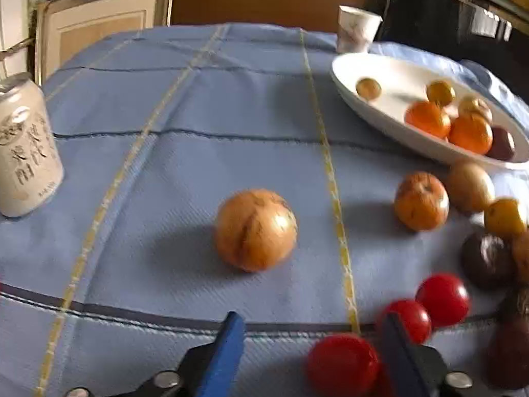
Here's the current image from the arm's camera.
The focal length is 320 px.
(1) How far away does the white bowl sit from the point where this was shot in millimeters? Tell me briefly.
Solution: About 240mm from the camera.
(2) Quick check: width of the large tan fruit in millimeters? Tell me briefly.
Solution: Around 44mm across.
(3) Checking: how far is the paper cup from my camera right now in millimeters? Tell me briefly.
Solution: About 426mm from the camera.
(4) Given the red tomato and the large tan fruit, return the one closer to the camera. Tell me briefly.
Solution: the red tomato
